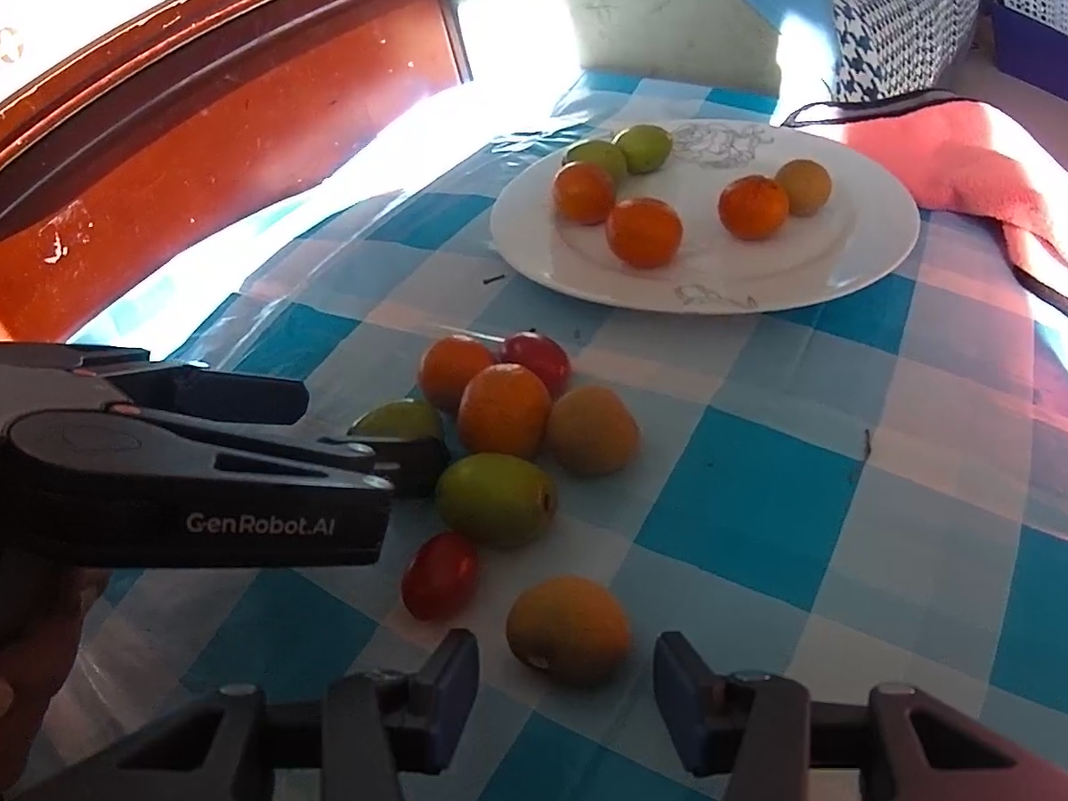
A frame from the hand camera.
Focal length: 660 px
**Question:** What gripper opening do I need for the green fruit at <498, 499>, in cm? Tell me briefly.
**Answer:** 3.5 centimeters, roughly.

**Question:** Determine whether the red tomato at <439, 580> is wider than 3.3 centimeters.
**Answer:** No.

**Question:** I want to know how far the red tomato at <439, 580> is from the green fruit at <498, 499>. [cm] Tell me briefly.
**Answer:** I'd say 2.9 centimeters.

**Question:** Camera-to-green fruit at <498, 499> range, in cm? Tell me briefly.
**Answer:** Somewhere near 18.8 centimeters.

